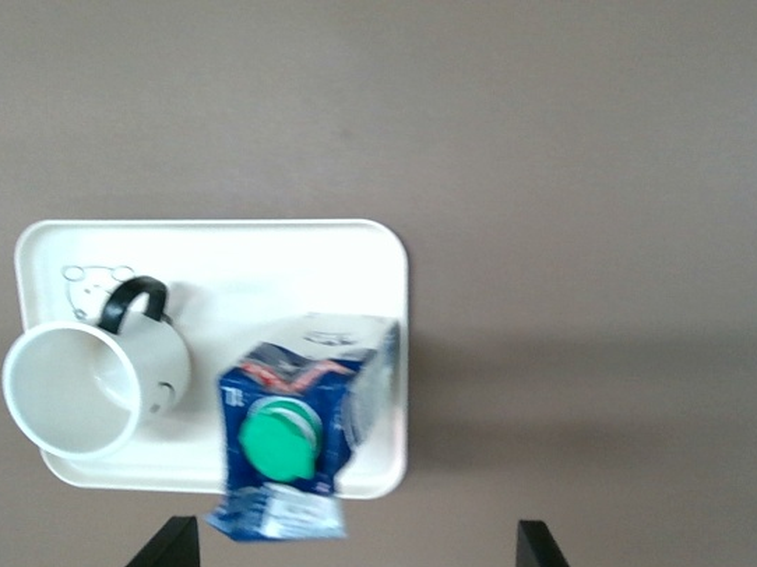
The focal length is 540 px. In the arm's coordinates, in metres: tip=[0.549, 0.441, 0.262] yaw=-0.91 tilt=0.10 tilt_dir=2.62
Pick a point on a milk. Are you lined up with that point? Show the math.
Milk: pixel (292, 435)
Spot straight below the gripper: (412, 363)
Offset right in the picture ≈ -0.038 m
Offset up in the picture ≈ 0.009 m, after correcting for the viewing angle (in raw pixels, the point is below the landing spot)
Picture right, in the arm's axes = (cos(yaw), sin(yaw)) = (cos(-0.91), sin(-0.91)) = (0.614, -0.790)
Picture up, in the arm's axes = (-sin(yaw), cos(yaw)) = (0.790, 0.614)
Move = offset right · picture right + offset up · picture up = -0.038 · (0.614, -0.790) + 0.009 · (0.790, 0.614) = (-0.016, 0.036) m
New position = tip + move = (0.549, 0.441) + (-0.016, 0.036) = (0.533, 0.477) m
Distance to move = √((-0.016)² + 0.036²) = 0.039 m
Lined up (within 0.02 m)? 0.039 ≥ 0.02, so no
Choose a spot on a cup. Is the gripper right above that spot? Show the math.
Cup: pixel (90, 383)
Spot straight below the gripper: (412, 363)
Offset right in the picture ≈ -0.253 m
Offset up in the picture ≈ -0.014 m
Picture right, in the arm's axes = (cos(yaw), sin(yaw)) = (cos(-0.91), sin(-0.91)) = (0.614, -0.790)
Picture up, in the arm's axes = (-sin(yaw), cos(yaw)) = (0.790, 0.614)
Move = offset right · picture right + offset up · picture up = -0.253 · (0.614, -0.790) + (-0.014) · (0.790, 0.614) = (-0.166, 0.191) m
New position = tip + move = (0.549, 0.441) + (-0.166, 0.191) = (0.383, 0.632) m
Distance to move = √((-0.166)² + 0.191²) = 0.253 m
Lined up (within 0.02 m)? 0.253 ≥ 0.02, so no
